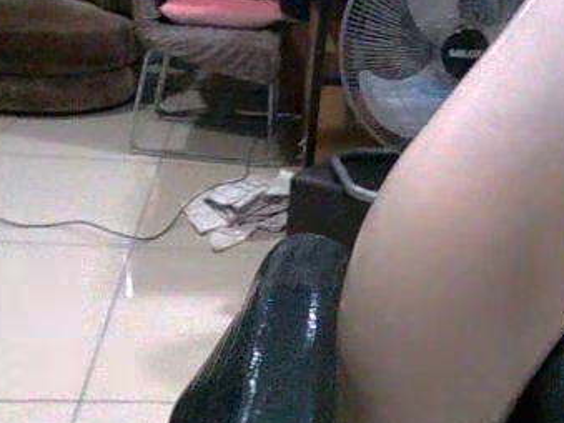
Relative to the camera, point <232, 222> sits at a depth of 1677 mm.
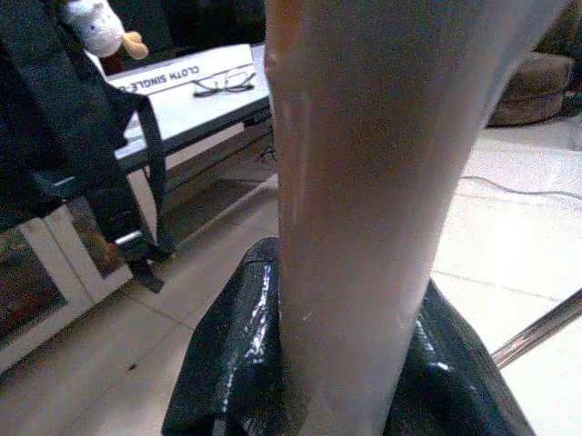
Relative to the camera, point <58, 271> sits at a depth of 1134 mm.
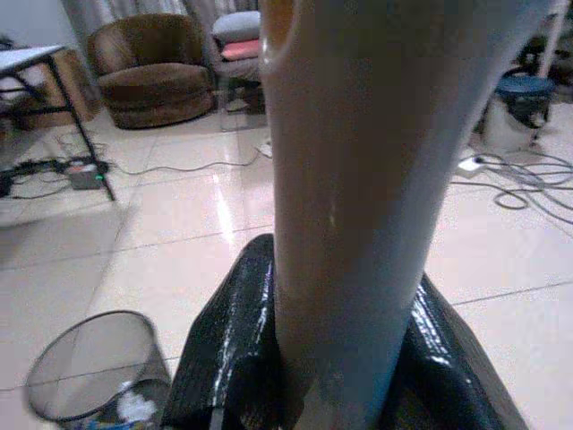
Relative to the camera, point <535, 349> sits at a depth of 877 mm.
